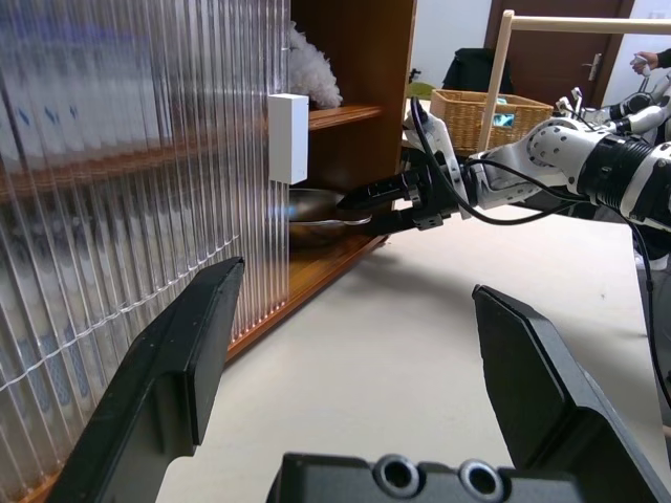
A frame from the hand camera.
> Which is the closer of the two, the spot at pixel (268, 293) or the spot at pixel (118, 272)?
[A] the spot at pixel (118, 272)
[B] the spot at pixel (268, 293)
A
> In this picture, how far from the camera is the spot at pixel (258, 381)?
[A] 20.0cm
[B] 30.0cm
B
> camera to the spot at pixel (339, 342) distance pls
[A] 57.7cm
[B] 34.7cm
[C] 20.9cm
[D] 12.5cm
B
> please estimate depth for the spot at pixel (415, 149)
[A] 86.0cm
[B] 43.0cm
[C] 172.0cm
B
> In the actual world, the spot at pixel (339, 342) is how far from the spot at pixel (268, 293)?
[A] 3.4cm
[B] 7.1cm
[C] 15.0cm
B
> How far away from the viewer does the spot at pixel (278, 79) sit?
[A] 13.4cm
[B] 27.4cm
B
